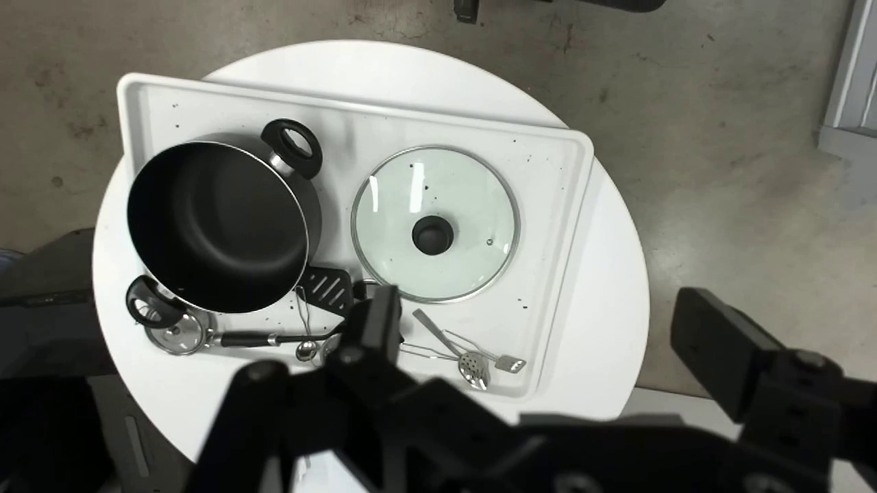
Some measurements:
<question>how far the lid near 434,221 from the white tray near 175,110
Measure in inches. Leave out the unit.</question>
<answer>15.6</answer>
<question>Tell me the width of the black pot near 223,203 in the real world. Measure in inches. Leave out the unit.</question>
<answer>10.3</answer>
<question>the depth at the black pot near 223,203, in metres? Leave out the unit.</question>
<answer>0.769</answer>
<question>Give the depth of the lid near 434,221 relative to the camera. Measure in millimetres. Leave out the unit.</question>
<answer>707</answer>
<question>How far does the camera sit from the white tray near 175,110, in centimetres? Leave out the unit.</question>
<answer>70.6</answer>
